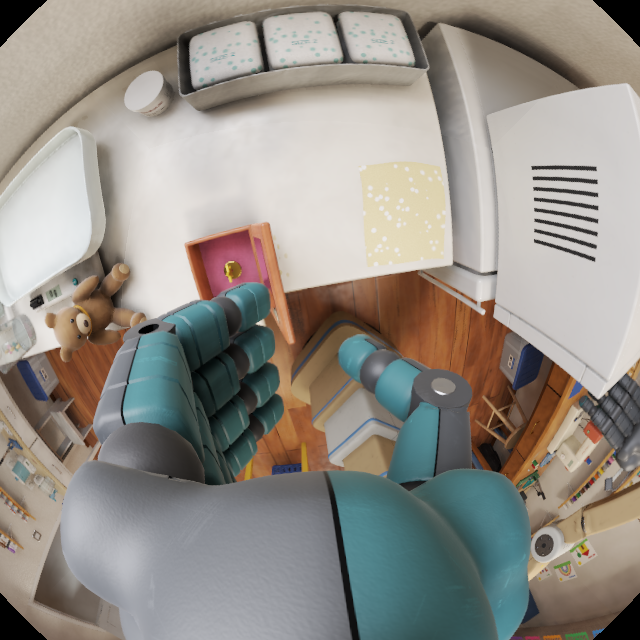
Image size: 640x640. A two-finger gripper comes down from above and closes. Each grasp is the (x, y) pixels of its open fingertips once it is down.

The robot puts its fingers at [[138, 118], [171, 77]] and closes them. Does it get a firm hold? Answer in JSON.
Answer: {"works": true}

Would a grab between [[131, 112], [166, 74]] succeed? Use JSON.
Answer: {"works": true}

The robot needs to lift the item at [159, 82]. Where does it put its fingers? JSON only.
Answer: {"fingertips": [[135, 117], [170, 76]]}

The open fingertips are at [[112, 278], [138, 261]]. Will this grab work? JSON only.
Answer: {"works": false, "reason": "blocked"}

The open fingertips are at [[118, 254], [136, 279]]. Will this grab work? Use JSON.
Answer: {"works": true}

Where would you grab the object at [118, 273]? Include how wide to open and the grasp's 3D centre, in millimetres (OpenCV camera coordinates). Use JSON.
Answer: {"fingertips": [[115, 261], [134, 279]], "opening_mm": 54, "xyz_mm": [-346, -88, 351]}

